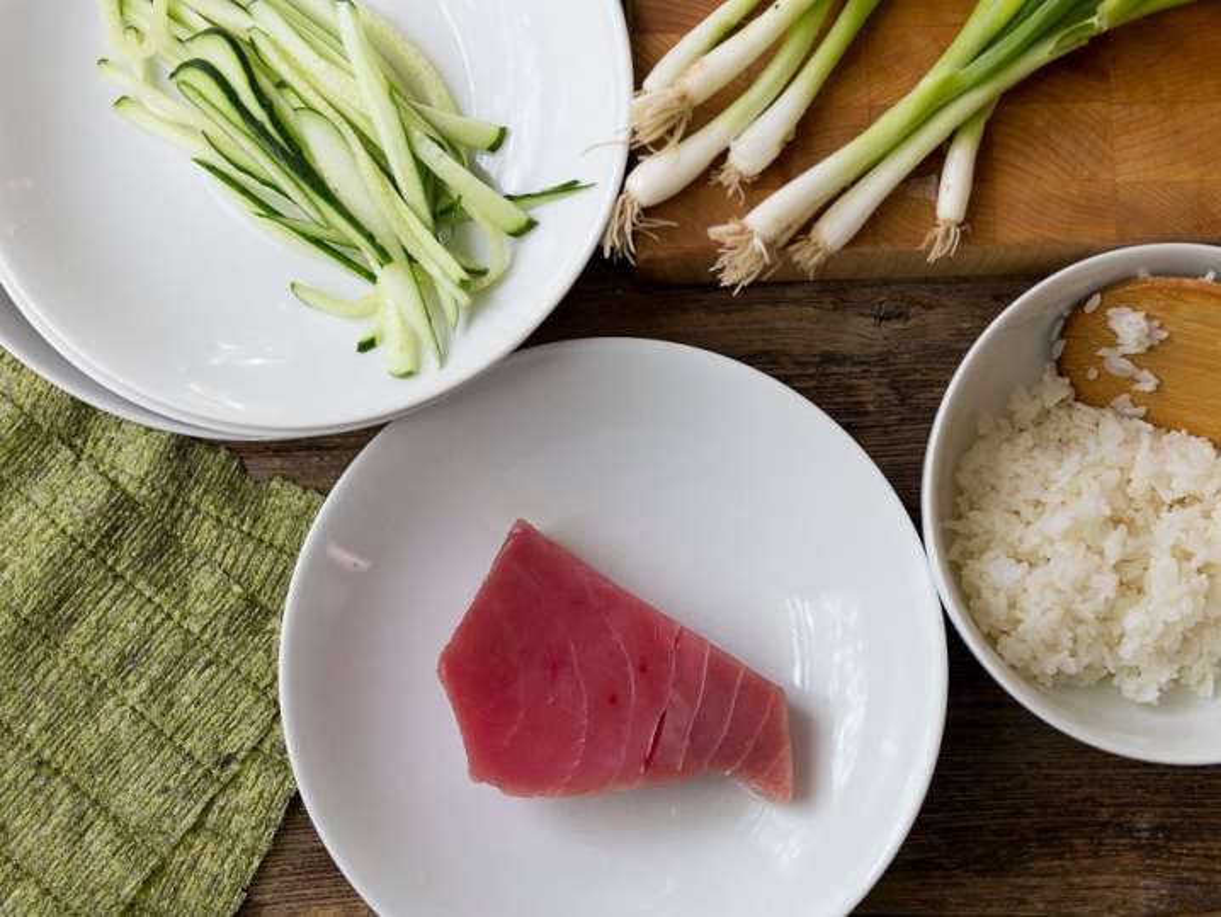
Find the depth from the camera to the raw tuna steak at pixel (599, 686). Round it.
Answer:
Maybe 58 centimetres.
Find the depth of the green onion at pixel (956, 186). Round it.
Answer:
Maybe 57 centimetres.
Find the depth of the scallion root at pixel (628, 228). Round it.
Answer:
Maybe 57 centimetres.
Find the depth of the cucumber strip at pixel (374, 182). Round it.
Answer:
Maybe 56 centimetres.
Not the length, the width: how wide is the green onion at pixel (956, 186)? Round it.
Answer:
Looks like 1 centimetre.
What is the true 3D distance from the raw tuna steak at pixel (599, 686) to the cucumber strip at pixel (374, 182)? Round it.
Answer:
~18 centimetres
